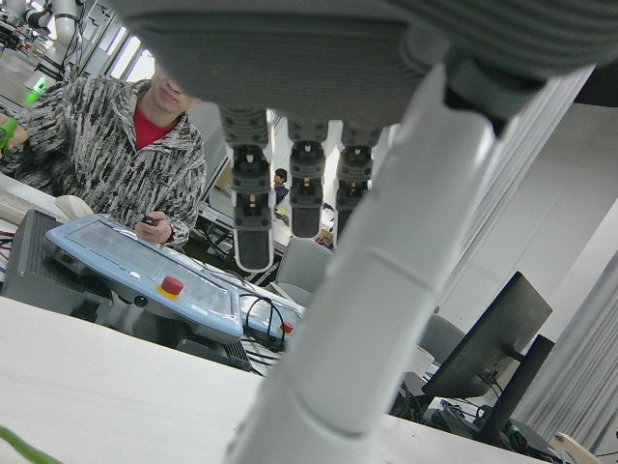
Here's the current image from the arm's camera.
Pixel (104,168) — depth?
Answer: 43.6in
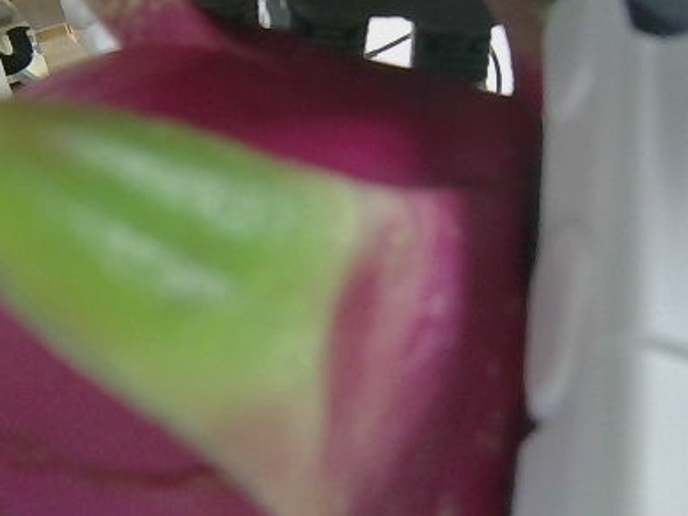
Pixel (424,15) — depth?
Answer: 3.8in
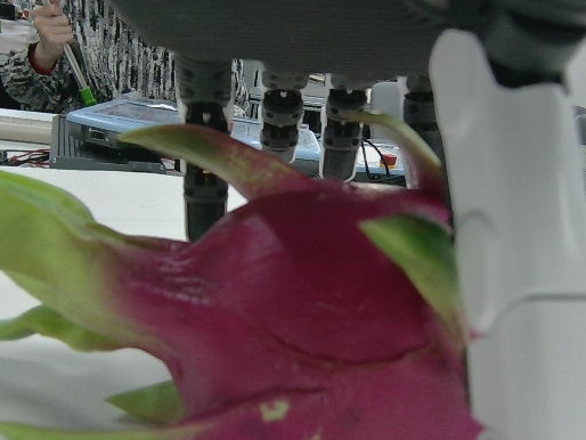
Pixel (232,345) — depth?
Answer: 4.3in
